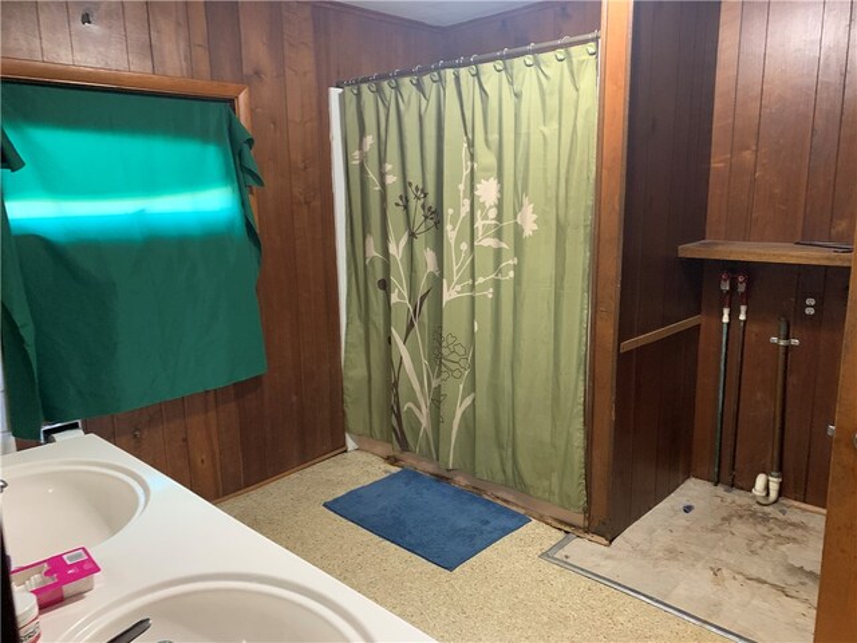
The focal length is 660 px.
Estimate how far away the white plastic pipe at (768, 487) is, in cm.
296.7
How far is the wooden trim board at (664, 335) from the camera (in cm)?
278.5
